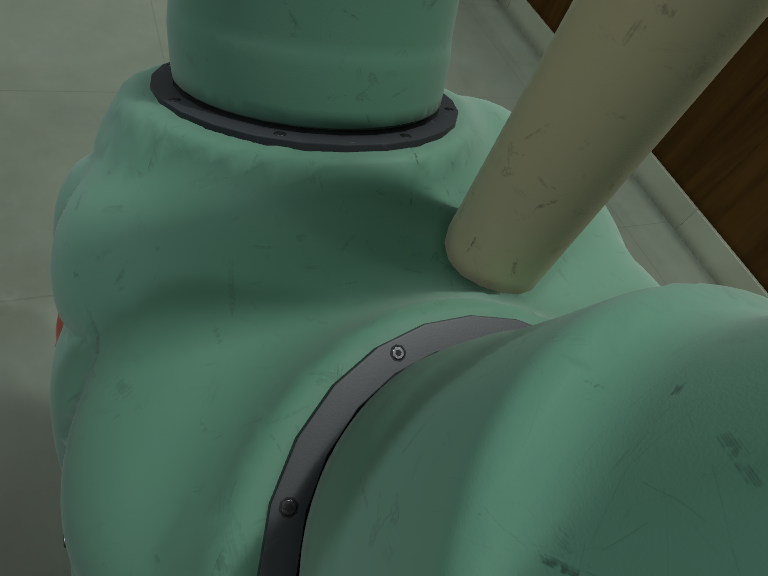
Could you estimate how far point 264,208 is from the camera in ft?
0.758

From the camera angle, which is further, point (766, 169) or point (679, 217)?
point (679, 217)

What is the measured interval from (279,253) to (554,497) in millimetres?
171

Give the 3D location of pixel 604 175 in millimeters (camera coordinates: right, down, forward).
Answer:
(79, -40, 189)

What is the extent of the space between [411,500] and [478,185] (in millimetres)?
155

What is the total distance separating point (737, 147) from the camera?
1469mm

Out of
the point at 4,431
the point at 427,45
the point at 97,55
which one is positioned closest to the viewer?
the point at 427,45

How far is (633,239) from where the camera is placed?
5.179 ft

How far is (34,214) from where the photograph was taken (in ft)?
3.555

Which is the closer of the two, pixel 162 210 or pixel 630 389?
pixel 630 389

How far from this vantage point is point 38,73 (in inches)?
51.54

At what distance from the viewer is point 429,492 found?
9.6cm

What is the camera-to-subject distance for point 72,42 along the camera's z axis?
140.6 centimetres

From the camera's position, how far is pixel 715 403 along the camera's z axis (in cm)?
7.1

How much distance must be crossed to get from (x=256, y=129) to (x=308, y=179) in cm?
3.3

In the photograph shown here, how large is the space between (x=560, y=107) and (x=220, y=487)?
16.5 cm

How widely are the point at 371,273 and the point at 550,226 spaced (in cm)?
7.8

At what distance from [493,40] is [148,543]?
2.210 m

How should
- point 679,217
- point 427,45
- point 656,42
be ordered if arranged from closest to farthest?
point 656,42 < point 427,45 < point 679,217

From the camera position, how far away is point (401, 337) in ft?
0.608

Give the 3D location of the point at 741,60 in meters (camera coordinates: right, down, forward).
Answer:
(0.962, -0.612, 1.430)

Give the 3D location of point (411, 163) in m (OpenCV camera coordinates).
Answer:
(0.013, -0.058, 0.246)

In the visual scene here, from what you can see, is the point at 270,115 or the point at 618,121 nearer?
the point at 618,121
